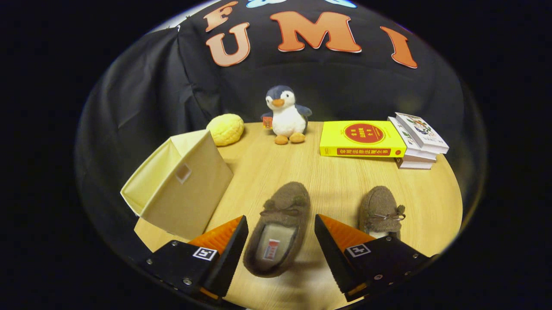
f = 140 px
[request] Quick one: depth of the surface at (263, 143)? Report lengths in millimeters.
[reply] Estimated at 532 mm.
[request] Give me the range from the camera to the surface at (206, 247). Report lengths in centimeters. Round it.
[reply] That's 7 cm.
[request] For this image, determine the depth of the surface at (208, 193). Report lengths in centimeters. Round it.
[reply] The camera is 30 cm from the surface at (208, 193).
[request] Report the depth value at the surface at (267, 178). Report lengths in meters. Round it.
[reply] I'd estimate 0.39 m.
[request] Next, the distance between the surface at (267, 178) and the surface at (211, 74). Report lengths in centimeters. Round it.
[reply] Looks like 83 cm.
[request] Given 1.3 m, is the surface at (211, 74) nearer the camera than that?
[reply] Yes.
